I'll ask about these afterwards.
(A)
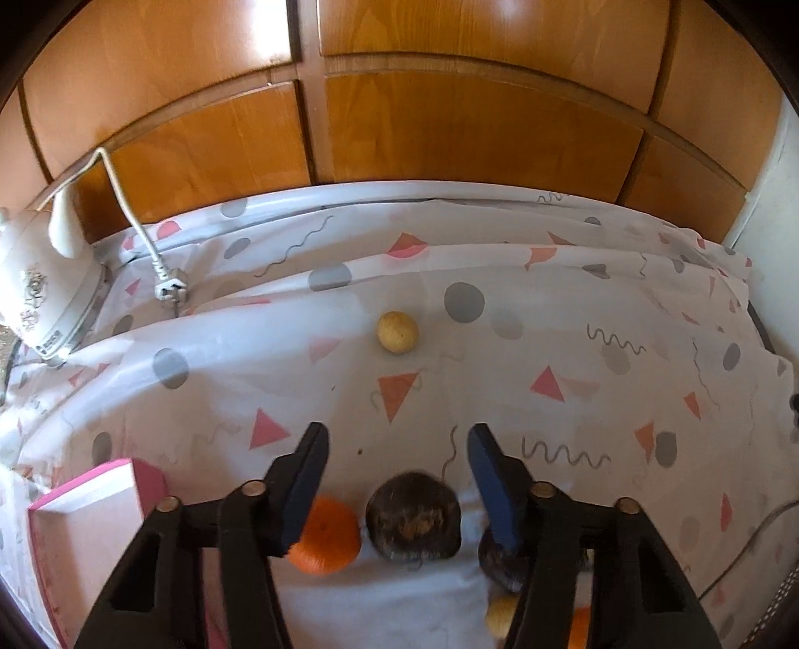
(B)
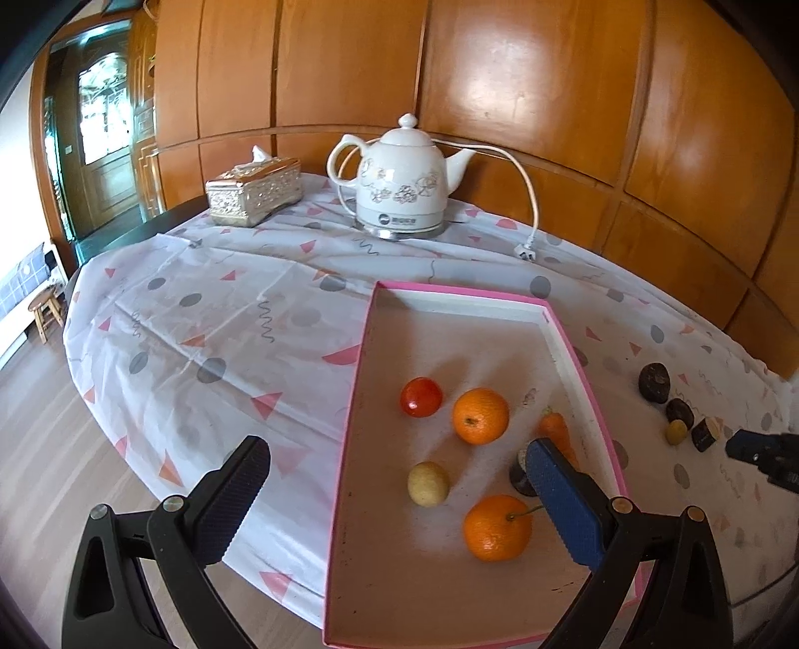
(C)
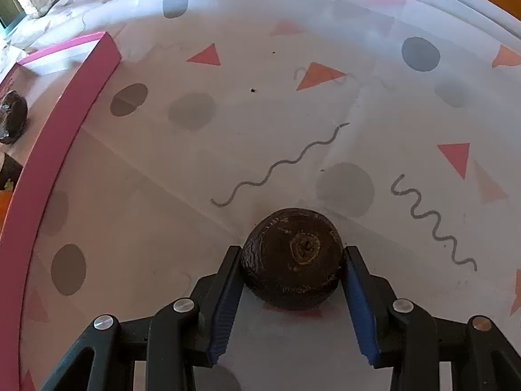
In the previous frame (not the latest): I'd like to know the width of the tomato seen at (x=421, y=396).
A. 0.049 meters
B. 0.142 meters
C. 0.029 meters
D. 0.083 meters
C
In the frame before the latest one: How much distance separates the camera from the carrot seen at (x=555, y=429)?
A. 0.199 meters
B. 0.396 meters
A
